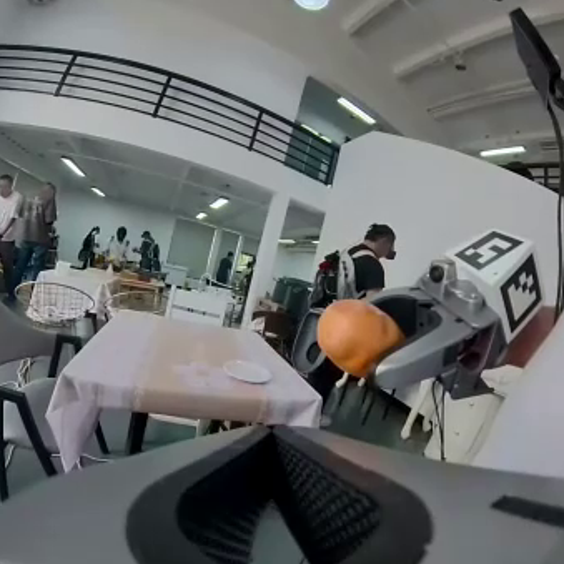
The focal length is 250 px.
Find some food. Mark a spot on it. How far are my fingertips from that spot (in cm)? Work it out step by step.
Where the fingertips would meet: at (289, 421), depth ≈ 11.0 cm
Food: at (356, 333), depth ≈ 18.5 cm
Ahead = object depth − fingertip depth = 18.5 − 11.0 = 7.5 cm
Right of the fingertips ≈ 5.6 cm
Down from the fingertips ≈ -3.2 cm
Straight-line distance = √(ahead² + right² + down²) = √(7.5² + 5.6² + (-3.2)²) = 9.9 cm
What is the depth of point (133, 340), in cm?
78.2
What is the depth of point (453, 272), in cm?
20.5
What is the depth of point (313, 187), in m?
3.93
